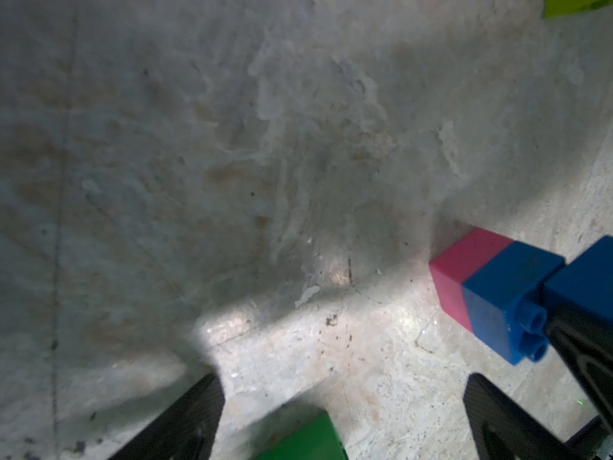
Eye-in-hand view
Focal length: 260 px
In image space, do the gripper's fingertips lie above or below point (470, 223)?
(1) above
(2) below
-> 2
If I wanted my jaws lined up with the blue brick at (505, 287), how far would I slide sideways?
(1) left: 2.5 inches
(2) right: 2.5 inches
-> 2
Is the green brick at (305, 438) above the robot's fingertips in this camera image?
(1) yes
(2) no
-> 2
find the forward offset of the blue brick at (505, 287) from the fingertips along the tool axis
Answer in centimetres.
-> 1.8 centimetres
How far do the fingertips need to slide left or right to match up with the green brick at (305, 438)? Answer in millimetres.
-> left: 17 millimetres
